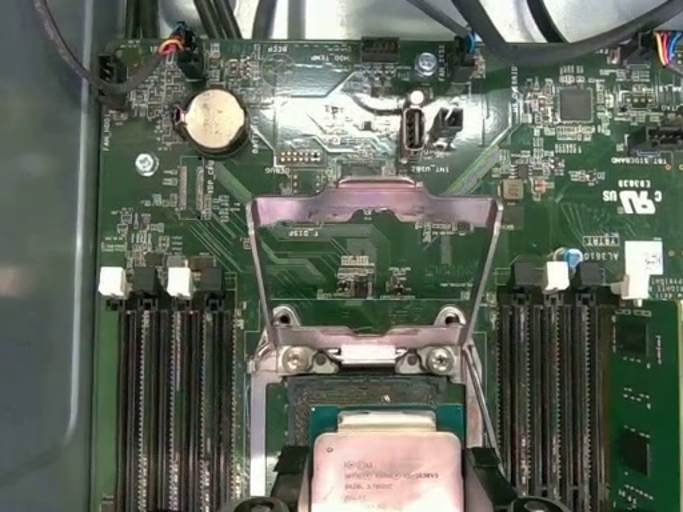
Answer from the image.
The 3D distance between point column 210, row 239 and point column 48, row 288 comes to 5.0 cm.
The straight-line distance between point column 130, row 123 and the cpu cover at pixel column 371, row 210 is 8.7 cm.
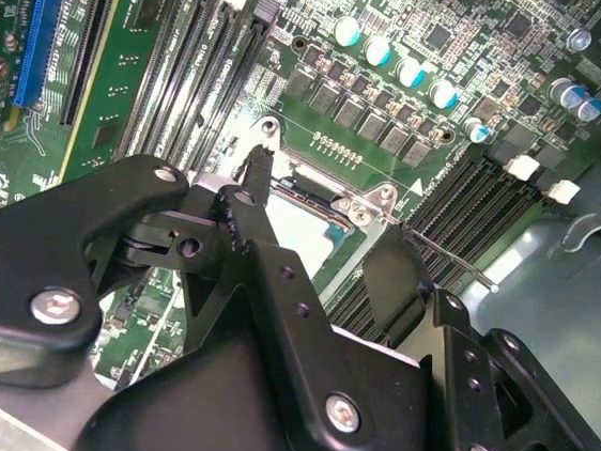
The 3D distance between point column 497, row 61 and the cpu at pixel column 301, row 218 comes to 9.3 cm.
The straight-line distance between point column 486, row 135 and point column 28, row 247 is 14.6 cm.
